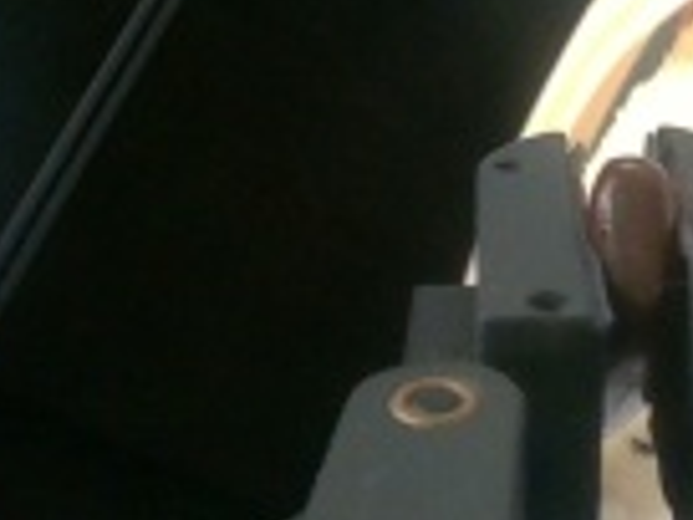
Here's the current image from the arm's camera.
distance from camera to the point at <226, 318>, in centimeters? 129.4
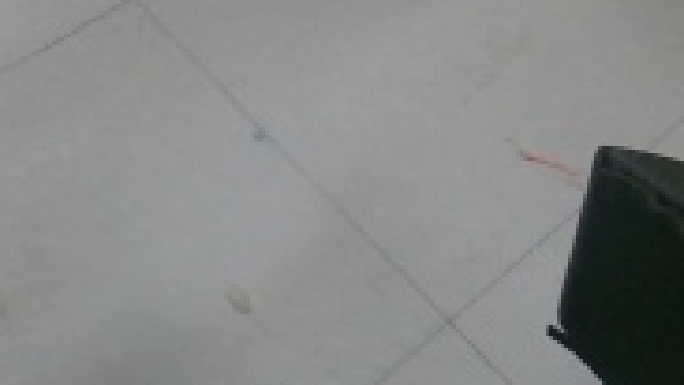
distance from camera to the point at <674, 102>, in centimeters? 18.7
